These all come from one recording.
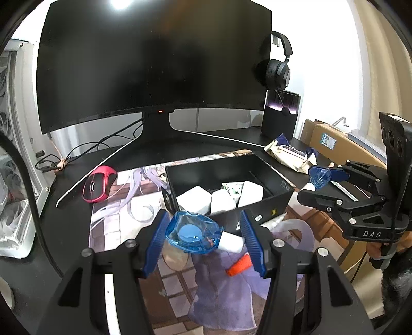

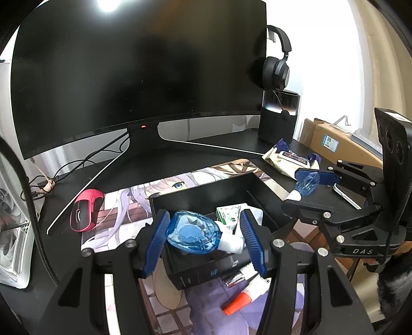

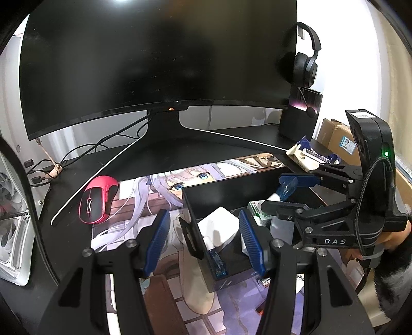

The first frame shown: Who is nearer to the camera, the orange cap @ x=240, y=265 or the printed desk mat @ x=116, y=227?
The orange cap
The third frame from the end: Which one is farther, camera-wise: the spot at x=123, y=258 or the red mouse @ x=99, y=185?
The red mouse @ x=99, y=185
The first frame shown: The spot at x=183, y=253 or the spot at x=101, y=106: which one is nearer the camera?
The spot at x=183, y=253
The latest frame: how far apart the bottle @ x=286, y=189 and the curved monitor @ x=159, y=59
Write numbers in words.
Twenty-six centimetres
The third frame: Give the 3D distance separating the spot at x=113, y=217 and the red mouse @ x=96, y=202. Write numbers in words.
Four centimetres
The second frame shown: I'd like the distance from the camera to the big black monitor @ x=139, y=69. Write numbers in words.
Twenty-two centimetres
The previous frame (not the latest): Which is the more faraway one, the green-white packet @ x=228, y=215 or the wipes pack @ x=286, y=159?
The wipes pack
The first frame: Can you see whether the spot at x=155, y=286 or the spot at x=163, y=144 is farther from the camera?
The spot at x=163, y=144
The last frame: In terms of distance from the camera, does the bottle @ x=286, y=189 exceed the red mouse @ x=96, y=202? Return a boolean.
False
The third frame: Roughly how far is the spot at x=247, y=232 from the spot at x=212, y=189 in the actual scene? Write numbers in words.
Eleven centimetres
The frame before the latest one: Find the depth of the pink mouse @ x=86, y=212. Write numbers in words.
Twenty-two centimetres
